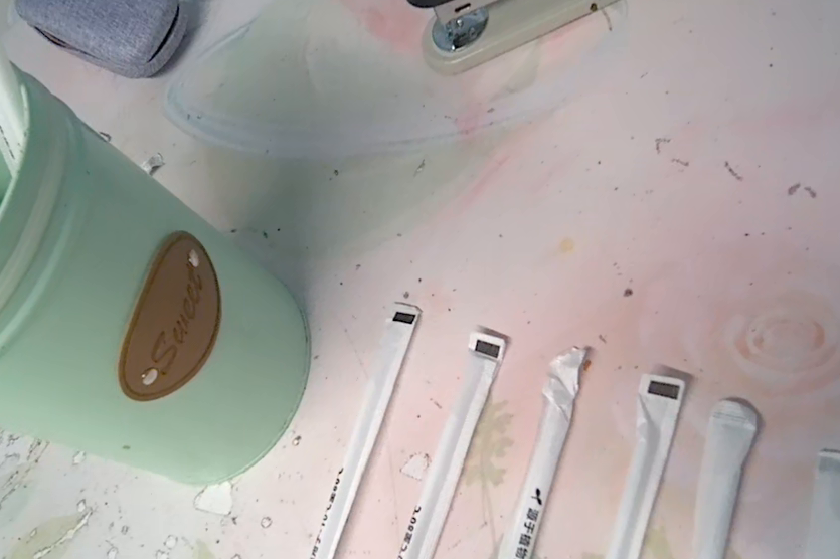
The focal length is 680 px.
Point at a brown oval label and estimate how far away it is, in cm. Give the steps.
Location: (174, 316)
Edge pixels: (149, 400), (201, 245)
Size in pixels = sqrt((201 - 149)^2 + (400 - 245)^2) = 163 px
Real size: about 5.6 cm
Distance = focal length * real size / size in pixels = 680 * 5.6 / 163 = 23.4 cm
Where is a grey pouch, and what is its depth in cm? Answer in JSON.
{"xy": [94, 2], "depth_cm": 44.1}
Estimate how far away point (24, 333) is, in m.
0.19
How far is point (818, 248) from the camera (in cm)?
24.6
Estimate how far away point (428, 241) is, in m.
0.32
